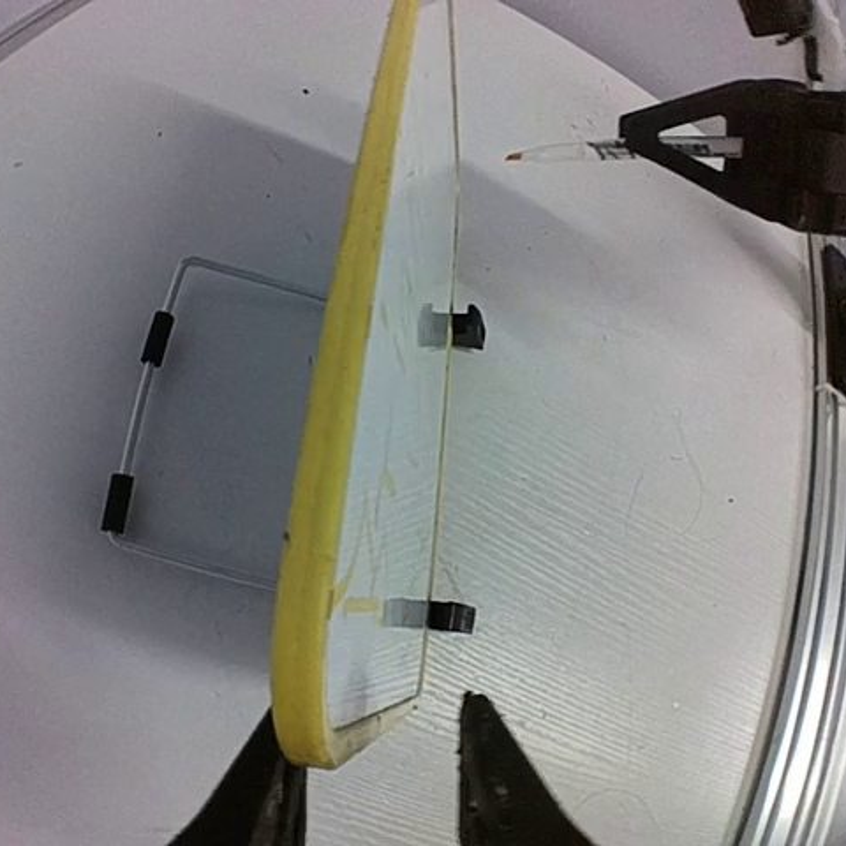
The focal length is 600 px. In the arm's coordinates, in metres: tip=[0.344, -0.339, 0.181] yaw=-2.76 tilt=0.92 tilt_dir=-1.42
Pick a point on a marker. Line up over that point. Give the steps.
Marker: at (695, 145)
Spot straight below the gripper: (278, 688)
Offset right in the picture ≈ 0.149 m
Offset up in the picture ≈ 0.215 m
Picture right, in the arm's axes = (cos(yaw), sin(yaw)) = (cos(-2.76), sin(-2.76)) = (-0.928, -0.372)
Picture up, in the arm's axes = (-sin(yaw), cos(yaw)) = (0.372, -0.928)
Move = offset right × picture right + offset up × picture up = 0.149 × (-0.928, -0.372) + 0.215 × (0.372, -0.928) = (-0.058, -0.255) m
New position = tip + move = (0.344, -0.339) + (-0.058, -0.255) = (0.286, -0.594) m
Distance to move = √((-0.058)² + (-0.255)²) = 0.262 m
Lined up already (within 0.02 m)? 0.262 ≥ 0.02, so no
